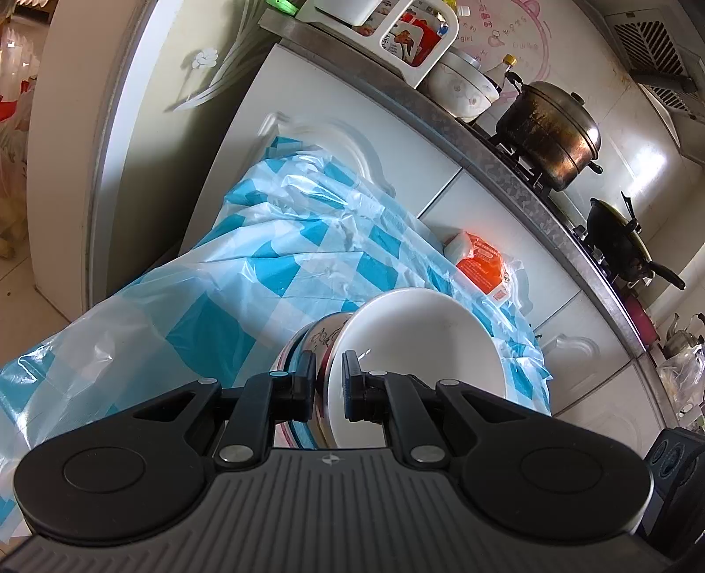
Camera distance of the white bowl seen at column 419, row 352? around 19.0 centimeters
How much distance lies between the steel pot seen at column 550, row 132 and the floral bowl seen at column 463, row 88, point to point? around 30.0 centimeters
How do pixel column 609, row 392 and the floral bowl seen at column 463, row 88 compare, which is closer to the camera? the floral bowl seen at column 463, row 88
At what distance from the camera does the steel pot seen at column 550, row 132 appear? around 54.3 centimeters
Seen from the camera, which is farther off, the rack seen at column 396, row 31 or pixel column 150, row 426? the rack seen at column 396, row 31
